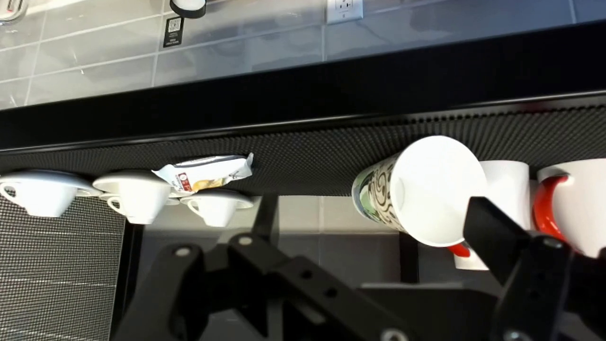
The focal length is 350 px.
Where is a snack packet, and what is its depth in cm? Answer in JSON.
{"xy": [208, 173], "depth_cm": 35.2}
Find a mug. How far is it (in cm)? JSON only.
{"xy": [592, 203], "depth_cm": 33.1}
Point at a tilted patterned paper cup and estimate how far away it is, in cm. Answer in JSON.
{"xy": [373, 194], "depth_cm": 30.7}
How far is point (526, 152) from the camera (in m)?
0.320
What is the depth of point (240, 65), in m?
0.717
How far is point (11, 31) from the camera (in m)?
1.026
